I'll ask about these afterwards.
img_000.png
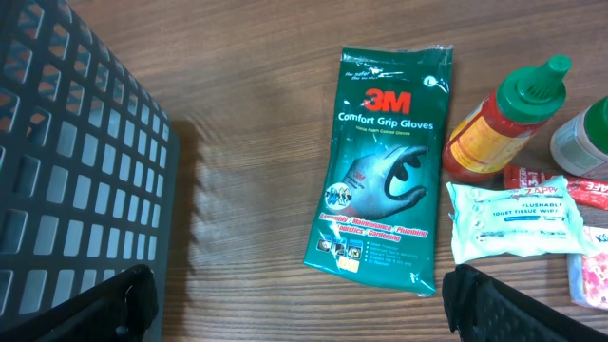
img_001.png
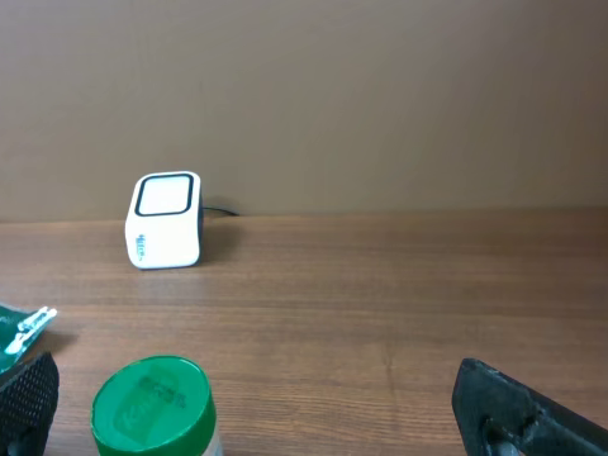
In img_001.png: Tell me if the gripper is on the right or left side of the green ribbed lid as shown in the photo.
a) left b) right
b
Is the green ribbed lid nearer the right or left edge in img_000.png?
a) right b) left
a
